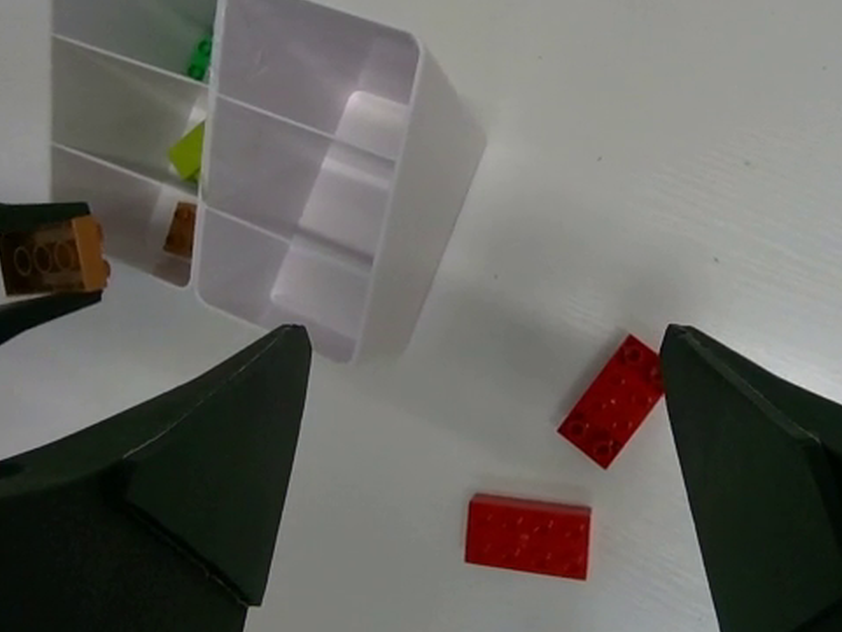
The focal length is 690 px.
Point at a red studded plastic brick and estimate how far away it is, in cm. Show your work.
Pixel: (529, 536)
Endpoints: (467, 528), (587, 543)
Apparent size = √((587 - 467)² + (543 - 528)²) = 121 px
Physical size ≈ 6.2 cm
Depth = focal length × physical size / apparent size = 690 × 6.2 / 121 = 35.4 cm
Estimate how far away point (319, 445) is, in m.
0.395
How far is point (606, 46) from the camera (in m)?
0.391
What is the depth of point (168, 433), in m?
0.086
